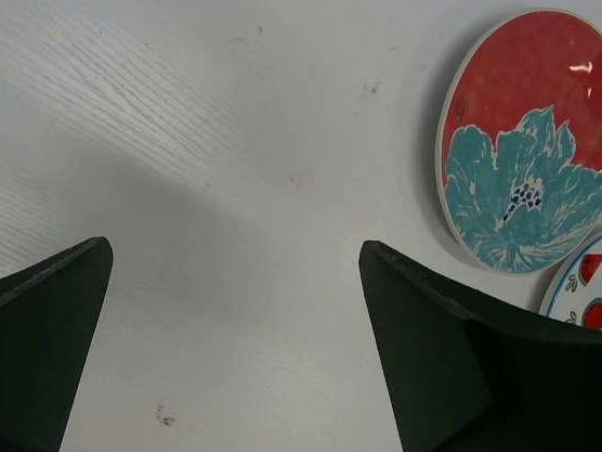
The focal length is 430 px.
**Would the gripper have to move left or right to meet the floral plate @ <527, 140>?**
Should be right.

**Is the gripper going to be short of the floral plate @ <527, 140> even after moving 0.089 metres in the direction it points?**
yes

